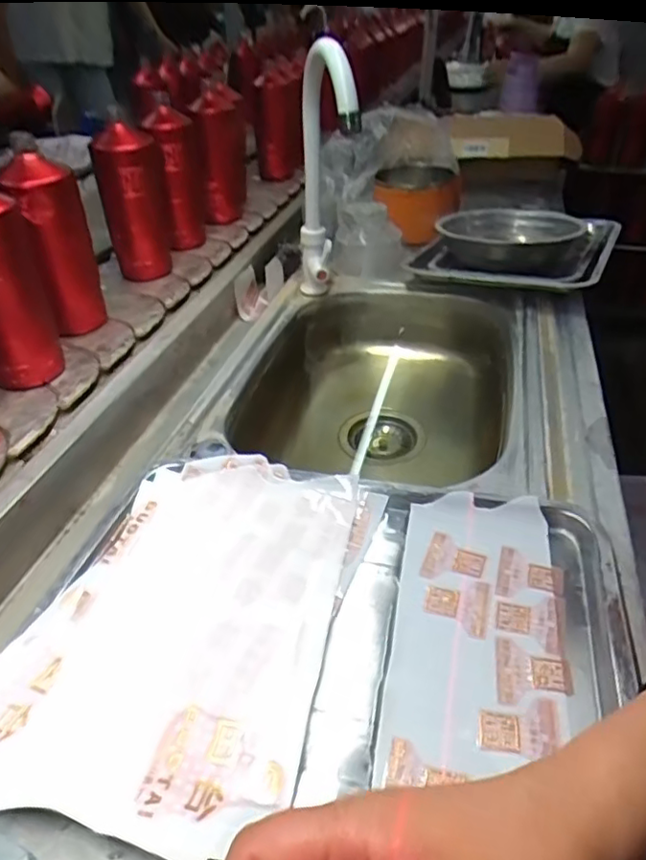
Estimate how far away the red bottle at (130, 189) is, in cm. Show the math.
Edges: (116, 116), (155, 279)
Actual size ~ 22.3 cm
Size in pixels = sqrt((155 - 116)**2 + (279 - 116)**2) = 168 px
Focal length ~ 600 px
Distance = focal length * actual size / size in pixels = 600 * 22.3 / 168 = 79.6 cm
